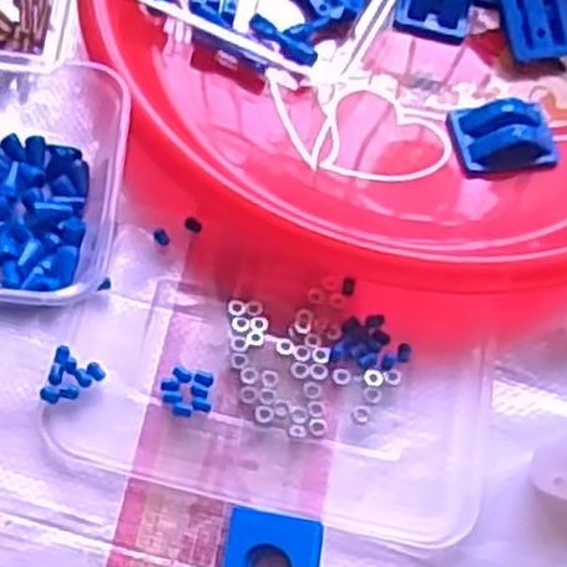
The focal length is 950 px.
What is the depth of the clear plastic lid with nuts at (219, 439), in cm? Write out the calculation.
Opposite edges: (67, 333), (483, 477)
True size ≈ 17.3 cm
Apparent size = sqrt((483 - 67)^2 + (477 - 333)^2) = 440 px
Distance from the camera = focal length * true size / apparent size = 950 * 17.3 / 440 = 37.4 cm
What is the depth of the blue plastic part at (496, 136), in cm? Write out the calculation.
Opposite edges: (450, 136), (554, 137)
True size ≈ 4.6 cm
Apparent size = sqrt((554 - 450)^2 + (137 - 136)^2) = 104 px
Distance from the camera = focal length * true size / apparent size = 950 * 4.6 / 104 = 42.0 cm
